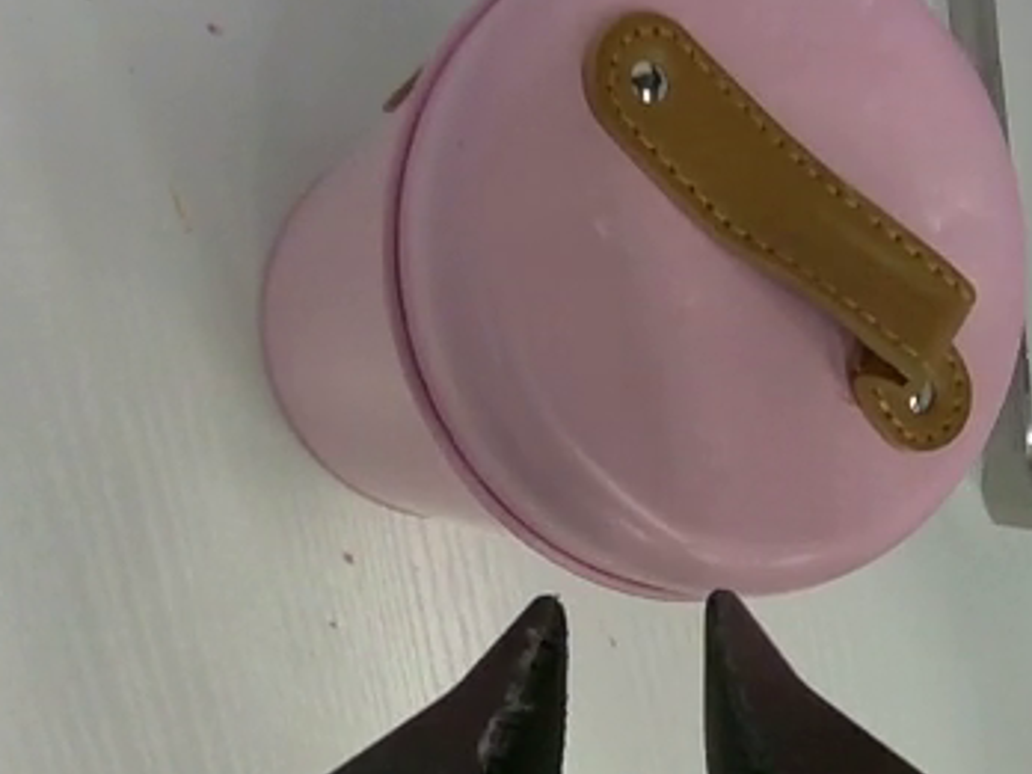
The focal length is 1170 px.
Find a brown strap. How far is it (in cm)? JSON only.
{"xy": [662, 99], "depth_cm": 16.0}
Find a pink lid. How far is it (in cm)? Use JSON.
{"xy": [630, 392], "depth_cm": 16.3}
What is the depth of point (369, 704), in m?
0.311
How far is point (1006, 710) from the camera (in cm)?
41.4
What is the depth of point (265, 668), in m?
0.299
